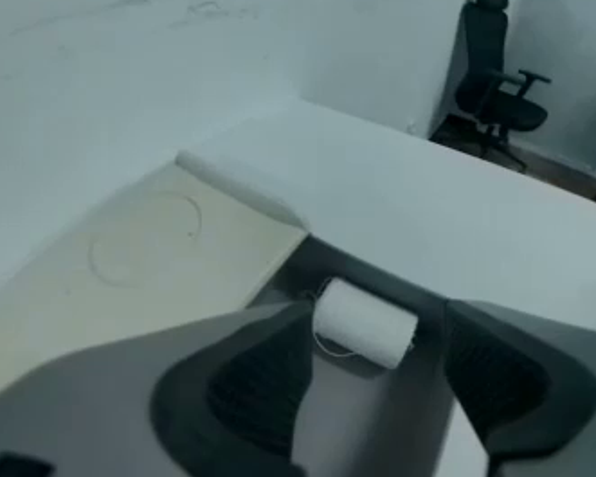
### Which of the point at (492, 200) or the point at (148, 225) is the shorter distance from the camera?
the point at (148, 225)

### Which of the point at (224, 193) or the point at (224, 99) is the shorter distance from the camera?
the point at (224, 193)

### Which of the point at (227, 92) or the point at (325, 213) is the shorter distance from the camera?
the point at (325, 213)

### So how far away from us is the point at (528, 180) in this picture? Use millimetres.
280mm

